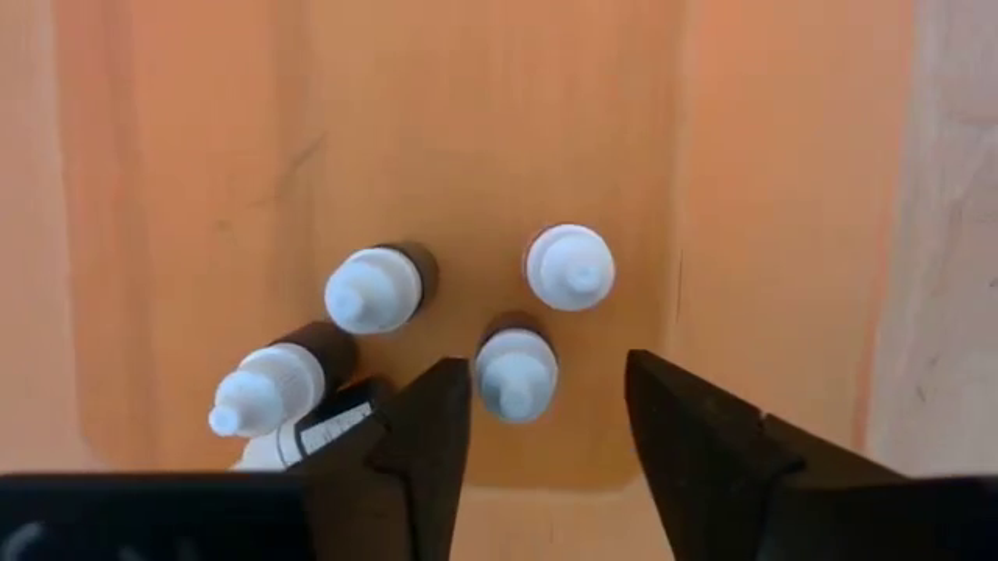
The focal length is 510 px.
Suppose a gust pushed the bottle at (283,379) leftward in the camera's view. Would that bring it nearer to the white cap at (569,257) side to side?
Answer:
no
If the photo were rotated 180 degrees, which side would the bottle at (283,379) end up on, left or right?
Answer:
right
